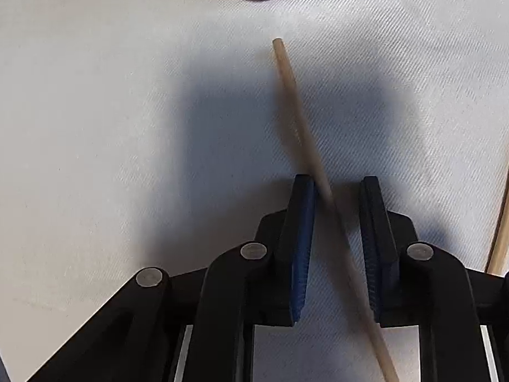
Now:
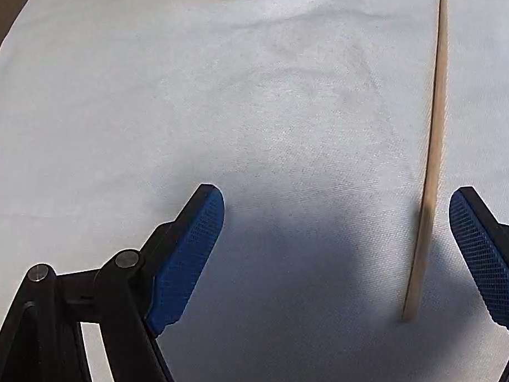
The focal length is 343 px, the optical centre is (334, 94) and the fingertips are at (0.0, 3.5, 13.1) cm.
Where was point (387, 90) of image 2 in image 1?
[447, 179]
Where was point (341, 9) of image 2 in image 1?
[389, 31]
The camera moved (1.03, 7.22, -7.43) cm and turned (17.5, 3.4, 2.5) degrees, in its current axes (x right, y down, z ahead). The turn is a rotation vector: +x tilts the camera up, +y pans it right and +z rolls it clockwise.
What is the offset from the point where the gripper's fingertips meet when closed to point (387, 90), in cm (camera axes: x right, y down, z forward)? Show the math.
Same point in image 1: (447, 179)
Lens distortion: small
Corrected for the turn = (447, 179) rotated by (-17.5, -3.4, -2.5) degrees = (444, 295)
Disparity in y = 295 - 90 = 205 px
Pixels from centre = 295 - 94 = 201 px
Depth = (focal length * move down - pixels from centre * move ahead) / disparity = (343 * 7.22 - 201 * (-7.43)) / 205 = (2476.46 - (-1493.43)) / 205 = 3969.89 / 205 = 19.4 cm
Right of the camera = (x - centre x) * depth / focal length = (387 - 334) * 19.4 / 343 = 3.0 cm
Down from the camera = (y - centre y) * depth / focal length = (90 - 94) * 19.4 / 343 = -0.2 cm
From the fingertips = (right, down, depth) - fingertips = (3.0, -0.2, 19.4) - (0.0, 3.5, 13.1) = (3.0, -3.7, 6.3) cm
Would the fingertips close on that exact spot? no
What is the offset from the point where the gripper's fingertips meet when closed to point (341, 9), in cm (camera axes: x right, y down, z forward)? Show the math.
Same point in image 1: (389, 31)
Lens distortion: small
Corrected for the turn = (389, 31) rotated by (-17.5, -3.4, -2.5) degrees = (367, 135)
Disparity in y = 135 - 9 = 126 px
Pixels from centre = 135 - 94 = 41 px
Depth = (focal length * move down - pixels from centre * move ahead) / disparity = (343 * 7.22 - 41 * (-7.43)) / 126 = (2476.46 - (-304.63)) / 126 = 2781.09 / 126 = 22.1 cm
Right of the camera = (x - centre x) * depth / focal length = (341 - 334) * 22.1 / 343 = 0.5 cm
Down from the camera = (y - centre y) * depth / focal length = (9 - 94) * 22.1 / 343 = -5.5 cm
From the fingertips = (right, down, depth) - fingertips = (0.5, -5.5, 22.1) - (0.0, 3.5, 13.1) = (0.5, -9.0, 9.0) cm
Would the fingertips close on that exact spot? no
